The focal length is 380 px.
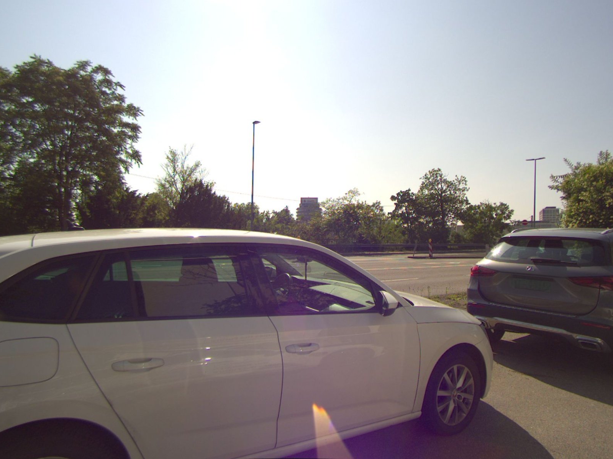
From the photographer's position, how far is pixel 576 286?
4193mm

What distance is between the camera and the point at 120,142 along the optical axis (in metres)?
25.4

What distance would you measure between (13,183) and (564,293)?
29617 mm

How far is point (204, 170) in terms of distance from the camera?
112 ft

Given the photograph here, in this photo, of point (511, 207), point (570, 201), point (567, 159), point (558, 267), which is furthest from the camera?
point (511, 207)

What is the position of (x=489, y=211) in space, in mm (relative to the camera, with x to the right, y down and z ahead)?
(27664, -2657, 58220)

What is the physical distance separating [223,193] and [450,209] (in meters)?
29.7

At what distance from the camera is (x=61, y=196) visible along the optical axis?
2740 centimetres

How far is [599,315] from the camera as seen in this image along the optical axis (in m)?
3.95

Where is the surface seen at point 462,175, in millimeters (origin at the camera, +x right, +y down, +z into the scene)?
(20279, -6820, 50076)

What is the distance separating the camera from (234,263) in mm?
2176

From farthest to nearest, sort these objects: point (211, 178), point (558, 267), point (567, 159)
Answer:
point (211, 178) → point (567, 159) → point (558, 267)

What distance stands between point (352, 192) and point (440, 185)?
1195cm

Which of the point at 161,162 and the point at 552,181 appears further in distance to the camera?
the point at 161,162

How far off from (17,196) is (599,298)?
1235 inches

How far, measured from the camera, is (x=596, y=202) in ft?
38.7

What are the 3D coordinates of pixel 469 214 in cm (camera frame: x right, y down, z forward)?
(2106, -184, 4961)

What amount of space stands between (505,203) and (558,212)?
173 feet

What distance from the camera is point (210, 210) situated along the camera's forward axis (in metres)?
32.3

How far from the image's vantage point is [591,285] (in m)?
4.09

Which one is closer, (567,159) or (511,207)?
(567,159)

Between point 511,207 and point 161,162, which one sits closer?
point 161,162

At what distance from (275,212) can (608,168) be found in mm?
25057
